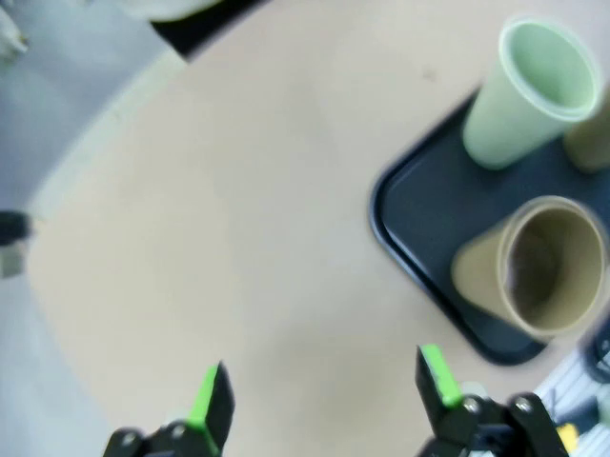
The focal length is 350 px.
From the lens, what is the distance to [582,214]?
0.167 metres

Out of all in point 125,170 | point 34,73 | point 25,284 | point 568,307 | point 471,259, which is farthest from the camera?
point 34,73

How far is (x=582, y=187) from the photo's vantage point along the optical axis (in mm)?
309

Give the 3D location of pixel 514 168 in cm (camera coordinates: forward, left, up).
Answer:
(32.7, -22.8, 7.2)

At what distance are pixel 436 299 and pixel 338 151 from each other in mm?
185

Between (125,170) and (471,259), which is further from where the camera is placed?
(125,170)

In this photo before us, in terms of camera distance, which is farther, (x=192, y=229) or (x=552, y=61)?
(x=192, y=229)

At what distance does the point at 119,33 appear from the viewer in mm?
1498

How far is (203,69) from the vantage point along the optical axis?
0.406m

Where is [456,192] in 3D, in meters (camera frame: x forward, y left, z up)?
(0.336, -0.156, 0.043)

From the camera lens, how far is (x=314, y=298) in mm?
352

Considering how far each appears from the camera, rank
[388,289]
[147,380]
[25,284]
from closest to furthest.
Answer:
[388,289]
[147,380]
[25,284]

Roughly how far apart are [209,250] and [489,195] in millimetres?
310

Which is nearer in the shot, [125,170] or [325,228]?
[325,228]

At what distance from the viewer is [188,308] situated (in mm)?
375

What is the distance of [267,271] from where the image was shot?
363mm

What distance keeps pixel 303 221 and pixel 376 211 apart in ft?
0.251

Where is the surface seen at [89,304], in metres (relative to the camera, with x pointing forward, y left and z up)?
(0.401, 0.293, -0.095)

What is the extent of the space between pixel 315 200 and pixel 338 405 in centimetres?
22.0

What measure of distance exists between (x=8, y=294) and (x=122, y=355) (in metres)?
1.915

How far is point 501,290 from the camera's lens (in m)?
0.173

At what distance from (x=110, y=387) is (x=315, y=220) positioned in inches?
13.93

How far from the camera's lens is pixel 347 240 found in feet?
1.155
